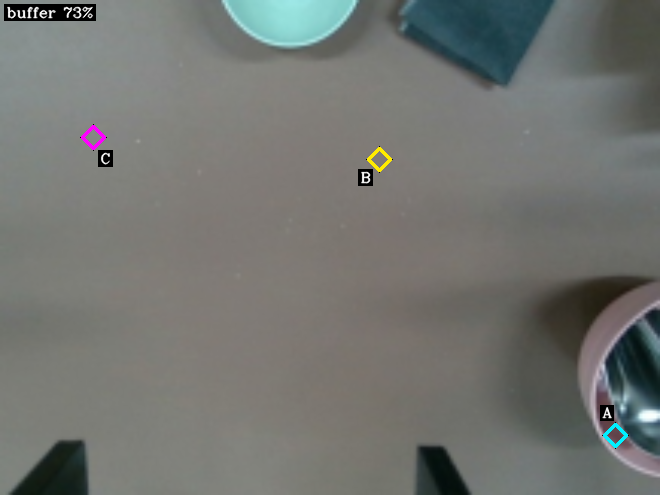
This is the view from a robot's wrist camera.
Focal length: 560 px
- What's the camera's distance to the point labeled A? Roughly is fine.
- 562 millimeters.
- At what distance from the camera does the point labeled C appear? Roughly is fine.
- 528 millimeters.
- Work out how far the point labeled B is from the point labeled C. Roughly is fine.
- 279 millimeters.
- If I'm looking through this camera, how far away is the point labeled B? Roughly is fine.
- 551 millimeters.
